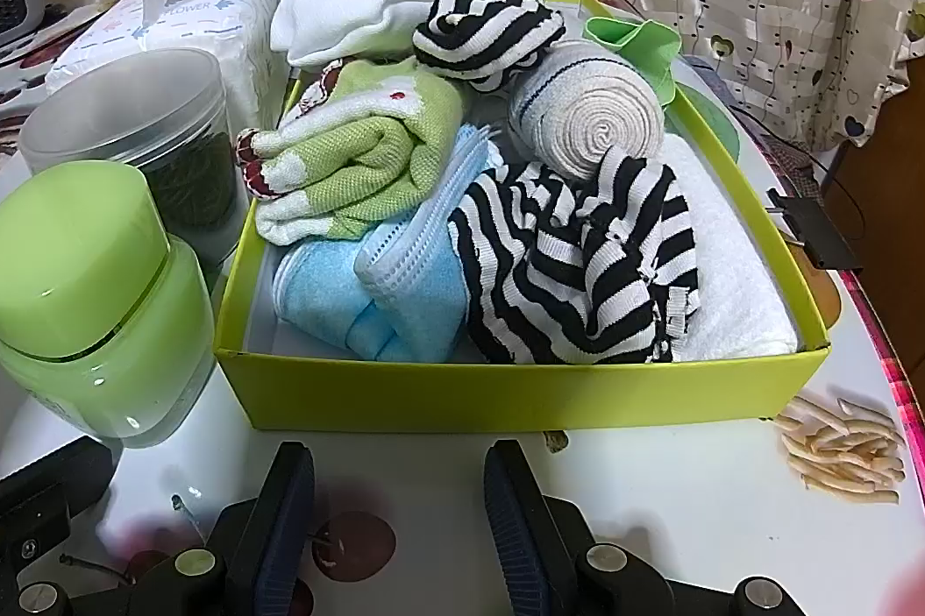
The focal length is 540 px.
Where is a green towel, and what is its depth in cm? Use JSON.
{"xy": [365, 156], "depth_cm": 11.8}
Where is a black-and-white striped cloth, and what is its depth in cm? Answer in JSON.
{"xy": [574, 271], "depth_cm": 12.5}
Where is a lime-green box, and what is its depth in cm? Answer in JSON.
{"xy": [288, 393], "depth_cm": 11.9}
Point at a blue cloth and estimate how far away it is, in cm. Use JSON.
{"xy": [385, 294], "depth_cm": 11.7}
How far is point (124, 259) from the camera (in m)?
0.100
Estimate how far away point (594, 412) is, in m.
0.121
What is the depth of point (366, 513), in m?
0.121
